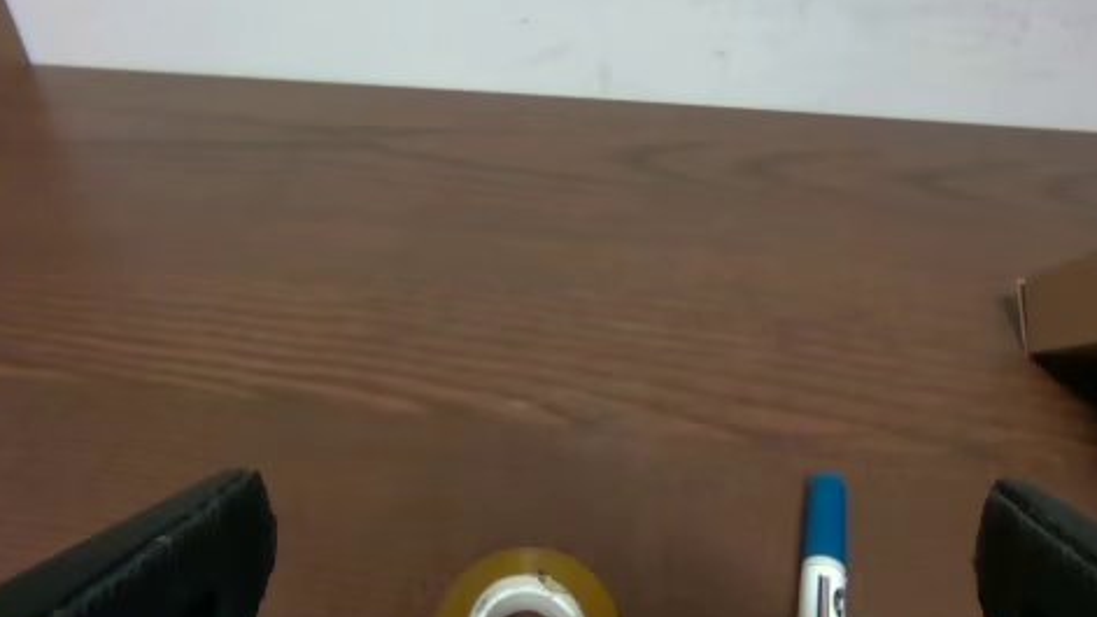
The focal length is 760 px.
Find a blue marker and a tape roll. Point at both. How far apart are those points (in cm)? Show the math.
Blue marker: at (823, 571), depth: about 24.8 cm
Tape roll: at (532, 580), depth: about 23.9 cm
Offset across the image: about 9.5 cm
Depth offset = 24.8 - 23.9 = 0.9 cm
Total distance = sqrt(offset across the image^2 + depth offset^2) = sqrt(9.5^2 + 0.9^2) = 9.5 cm
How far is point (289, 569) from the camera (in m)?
0.26
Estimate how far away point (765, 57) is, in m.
0.57
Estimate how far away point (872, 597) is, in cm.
25.7
